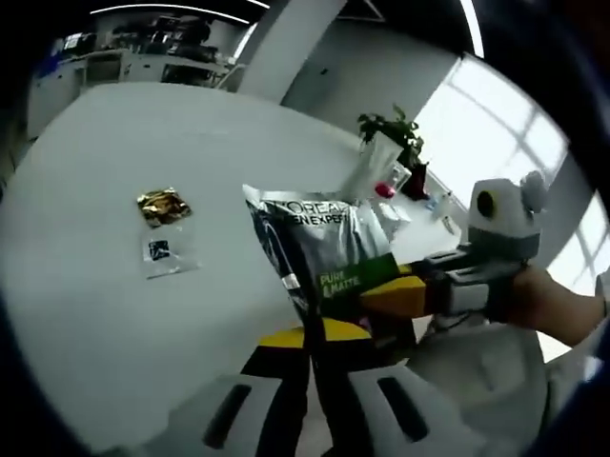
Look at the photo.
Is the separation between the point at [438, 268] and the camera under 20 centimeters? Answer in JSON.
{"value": true}

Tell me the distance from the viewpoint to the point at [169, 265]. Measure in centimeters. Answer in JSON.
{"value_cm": 17.1}

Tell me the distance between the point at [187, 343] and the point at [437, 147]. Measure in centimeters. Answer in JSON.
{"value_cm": 258.1}

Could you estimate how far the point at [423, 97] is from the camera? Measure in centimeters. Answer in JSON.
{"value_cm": 180.5}

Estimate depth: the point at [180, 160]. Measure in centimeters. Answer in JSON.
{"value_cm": 28.8}

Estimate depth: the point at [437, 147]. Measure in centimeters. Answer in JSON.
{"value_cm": 186.6}

